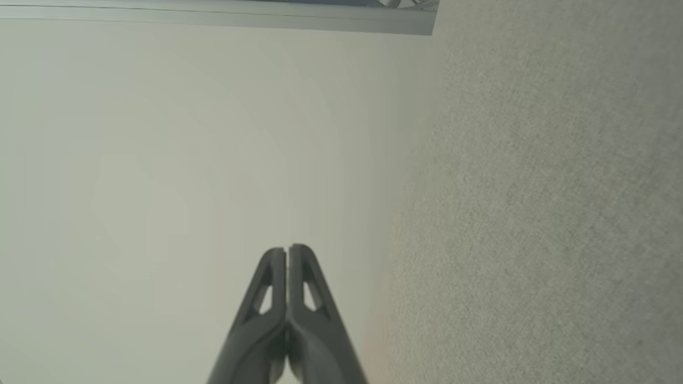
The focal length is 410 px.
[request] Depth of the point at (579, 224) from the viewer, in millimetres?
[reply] 175
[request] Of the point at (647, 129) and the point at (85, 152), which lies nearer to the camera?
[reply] point at (647, 129)
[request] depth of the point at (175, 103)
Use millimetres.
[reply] 674
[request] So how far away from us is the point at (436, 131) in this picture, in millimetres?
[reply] 326
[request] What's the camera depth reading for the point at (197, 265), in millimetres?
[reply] 860
